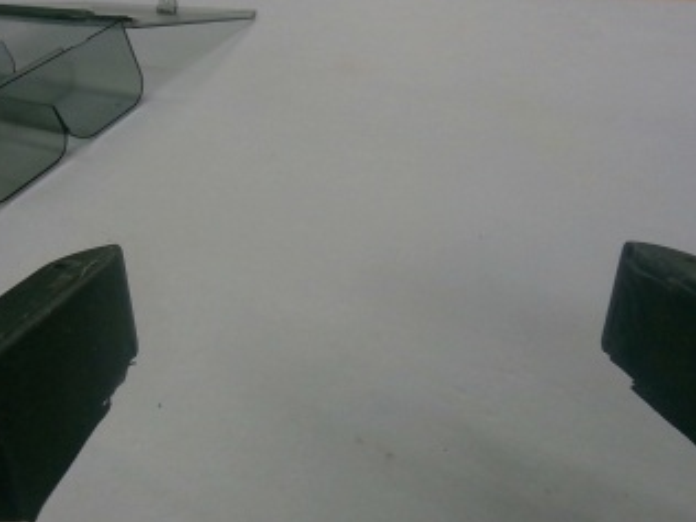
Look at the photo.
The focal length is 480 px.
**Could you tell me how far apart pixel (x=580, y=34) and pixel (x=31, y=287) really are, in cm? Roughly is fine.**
33 cm

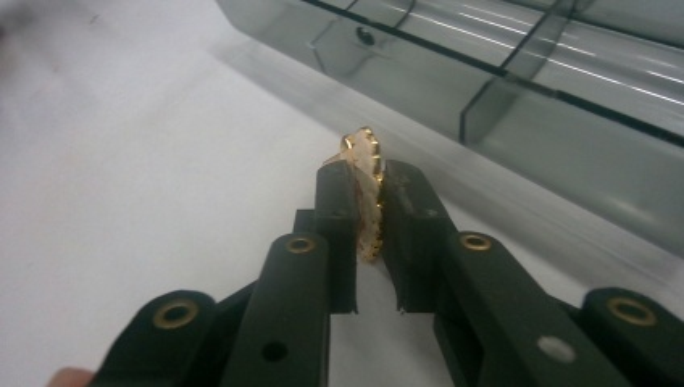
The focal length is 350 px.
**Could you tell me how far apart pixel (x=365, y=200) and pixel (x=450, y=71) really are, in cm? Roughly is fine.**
4 cm

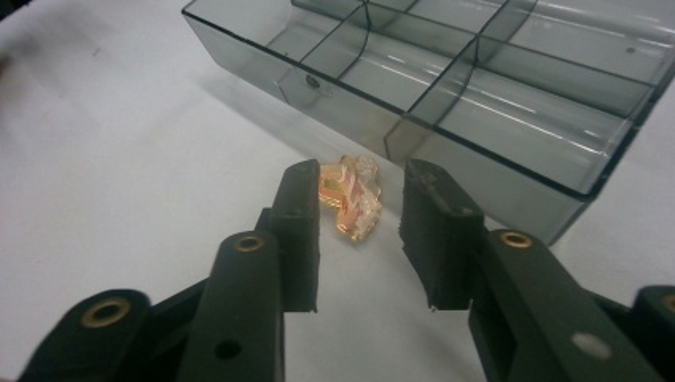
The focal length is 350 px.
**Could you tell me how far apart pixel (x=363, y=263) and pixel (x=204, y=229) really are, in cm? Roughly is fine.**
7 cm

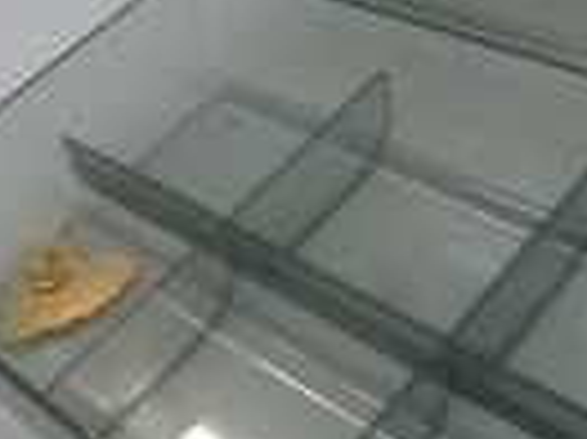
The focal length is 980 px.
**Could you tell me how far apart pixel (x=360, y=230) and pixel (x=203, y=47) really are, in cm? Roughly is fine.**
7 cm

